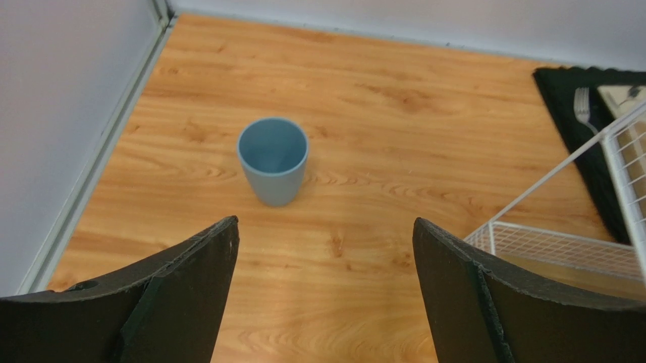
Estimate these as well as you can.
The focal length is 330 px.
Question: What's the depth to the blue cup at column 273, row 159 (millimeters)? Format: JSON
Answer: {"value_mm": 433}

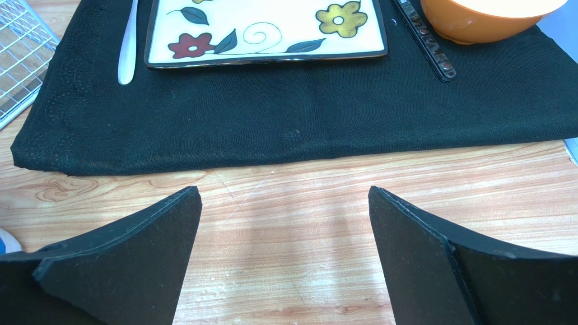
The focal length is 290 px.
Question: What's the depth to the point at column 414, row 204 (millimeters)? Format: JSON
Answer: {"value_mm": 216}

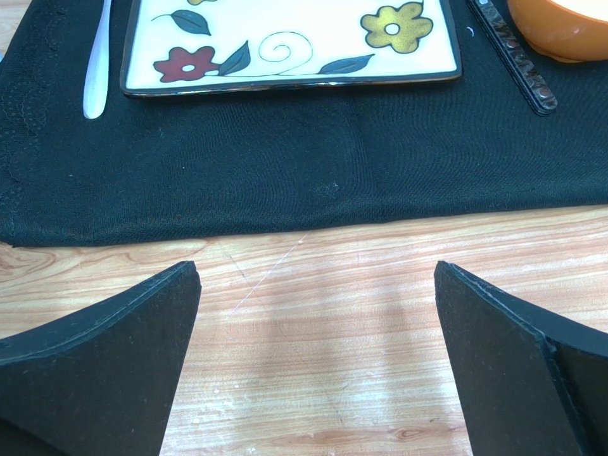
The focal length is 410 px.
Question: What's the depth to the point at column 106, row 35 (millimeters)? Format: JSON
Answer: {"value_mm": 287}

